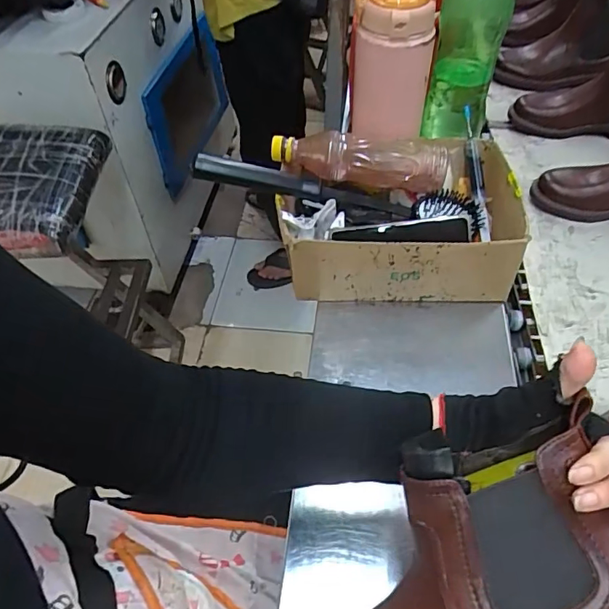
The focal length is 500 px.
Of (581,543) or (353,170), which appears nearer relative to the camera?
(581,543)

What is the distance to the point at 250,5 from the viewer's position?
1026mm

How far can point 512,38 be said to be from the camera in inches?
42.52

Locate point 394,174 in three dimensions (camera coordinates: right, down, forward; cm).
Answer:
(11.0, -16.0, 60.8)

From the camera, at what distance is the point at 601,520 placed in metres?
0.289

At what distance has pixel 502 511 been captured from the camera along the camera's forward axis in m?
0.294

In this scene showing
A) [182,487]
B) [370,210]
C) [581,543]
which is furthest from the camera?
[370,210]

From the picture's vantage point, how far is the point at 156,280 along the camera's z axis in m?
1.369

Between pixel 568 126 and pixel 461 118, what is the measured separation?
0.300 metres

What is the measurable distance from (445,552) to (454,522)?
0.022 m

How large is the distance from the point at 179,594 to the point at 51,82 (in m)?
0.991

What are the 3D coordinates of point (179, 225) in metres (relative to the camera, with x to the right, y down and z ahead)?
(-0.366, -0.232, 1.480)

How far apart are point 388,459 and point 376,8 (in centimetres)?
50.9

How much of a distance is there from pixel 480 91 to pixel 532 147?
0.793 ft

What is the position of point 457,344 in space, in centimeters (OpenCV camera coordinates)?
(18.6, 4.9, 59.8)

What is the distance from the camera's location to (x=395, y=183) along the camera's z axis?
24.27 inches

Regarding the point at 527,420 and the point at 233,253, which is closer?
the point at 527,420

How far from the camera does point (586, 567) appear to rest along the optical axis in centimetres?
28.4

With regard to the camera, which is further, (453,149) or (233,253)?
(233,253)

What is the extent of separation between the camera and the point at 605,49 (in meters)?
0.970

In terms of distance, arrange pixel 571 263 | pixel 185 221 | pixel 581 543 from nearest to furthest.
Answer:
1. pixel 581 543
2. pixel 571 263
3. pixel 185 221

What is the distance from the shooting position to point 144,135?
1210 mm

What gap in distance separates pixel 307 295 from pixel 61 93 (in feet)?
2.439
